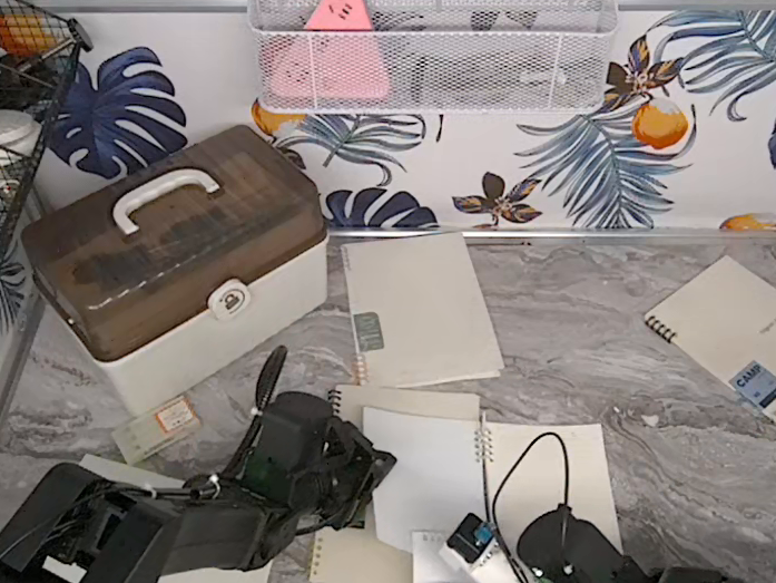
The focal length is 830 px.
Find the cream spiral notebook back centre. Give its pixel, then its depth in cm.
(416, 314), 114.1 cm
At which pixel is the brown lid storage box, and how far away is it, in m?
(169, 268), 0.919 m
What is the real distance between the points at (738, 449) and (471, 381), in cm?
33.7
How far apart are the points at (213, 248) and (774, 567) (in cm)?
72.1
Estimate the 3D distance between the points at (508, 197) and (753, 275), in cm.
36.8
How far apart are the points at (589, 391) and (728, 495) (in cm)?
20.7
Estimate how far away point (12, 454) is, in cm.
101.4
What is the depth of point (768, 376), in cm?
107.6
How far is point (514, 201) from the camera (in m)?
1.236
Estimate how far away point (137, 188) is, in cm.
98.8
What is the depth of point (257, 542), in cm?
69.6
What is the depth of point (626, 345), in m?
1.116
